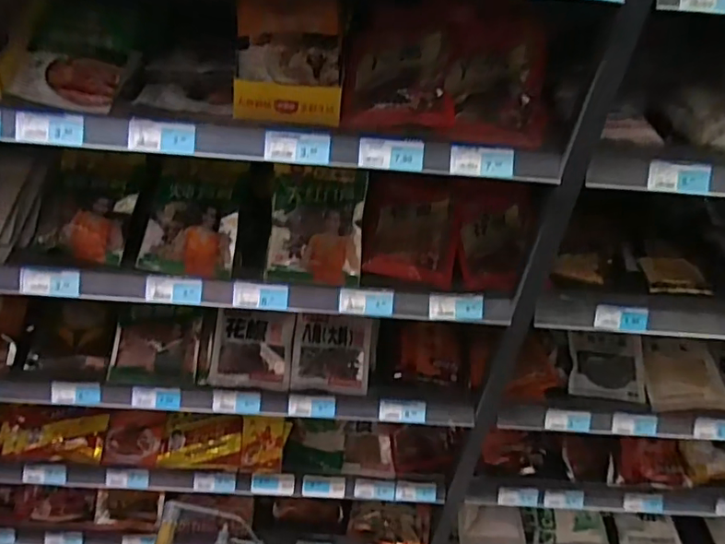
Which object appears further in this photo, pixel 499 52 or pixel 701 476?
pixel 701 476

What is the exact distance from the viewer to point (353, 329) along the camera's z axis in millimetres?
895

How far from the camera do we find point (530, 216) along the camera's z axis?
857mm

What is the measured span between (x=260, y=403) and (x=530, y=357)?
48.5cm

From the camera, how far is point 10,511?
1060 mm

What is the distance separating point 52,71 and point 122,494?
0.868m

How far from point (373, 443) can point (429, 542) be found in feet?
0.917

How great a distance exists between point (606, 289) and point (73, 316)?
84.5 centimetres

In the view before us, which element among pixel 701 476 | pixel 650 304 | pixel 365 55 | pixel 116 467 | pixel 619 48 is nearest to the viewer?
pixel 619 48

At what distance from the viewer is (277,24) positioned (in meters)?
0.634

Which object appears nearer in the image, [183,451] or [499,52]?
[499,52]

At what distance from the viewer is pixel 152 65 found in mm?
663

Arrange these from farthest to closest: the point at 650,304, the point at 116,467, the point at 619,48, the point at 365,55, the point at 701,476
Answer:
the point at 701,476 → the point at 116,467 → the point at 650,304 → the point at 365,55 → the point at 619,48

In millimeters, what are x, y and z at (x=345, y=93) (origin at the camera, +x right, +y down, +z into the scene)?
(-22, -227, 668)

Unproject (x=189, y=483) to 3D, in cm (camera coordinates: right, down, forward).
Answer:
(-32.4, 39.4, 96.7)

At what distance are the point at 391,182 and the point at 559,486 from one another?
0.672m

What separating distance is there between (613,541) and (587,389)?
0.500m

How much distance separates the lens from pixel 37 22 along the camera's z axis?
0.630 m

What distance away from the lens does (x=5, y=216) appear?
2.349 feet

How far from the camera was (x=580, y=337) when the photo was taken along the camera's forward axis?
94.2cm

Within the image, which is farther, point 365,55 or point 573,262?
point 573,262

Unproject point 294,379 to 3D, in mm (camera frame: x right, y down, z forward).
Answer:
(-116, 180, 881)

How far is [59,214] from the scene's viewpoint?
72.8 centimetres
